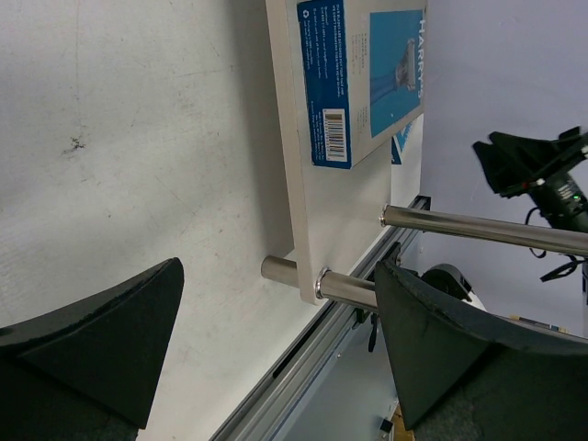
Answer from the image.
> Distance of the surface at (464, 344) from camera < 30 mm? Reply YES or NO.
NO
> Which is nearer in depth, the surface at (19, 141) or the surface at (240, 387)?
The surface at (19, 141)
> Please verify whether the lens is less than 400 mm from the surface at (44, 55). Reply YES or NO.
YES
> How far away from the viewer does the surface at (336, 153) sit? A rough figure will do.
About 270 mm
